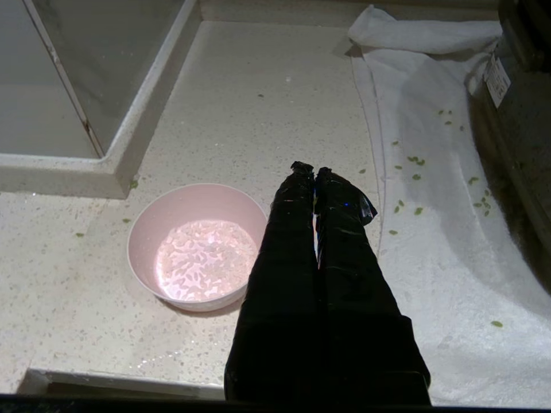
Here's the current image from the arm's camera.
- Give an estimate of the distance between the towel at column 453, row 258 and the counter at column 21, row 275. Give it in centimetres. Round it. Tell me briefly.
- 40 cm or so.
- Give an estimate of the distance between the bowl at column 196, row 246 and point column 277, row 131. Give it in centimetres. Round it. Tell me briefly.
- 19 cm or so.
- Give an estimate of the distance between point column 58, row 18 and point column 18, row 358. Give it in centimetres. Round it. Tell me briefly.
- 27 cm or so.
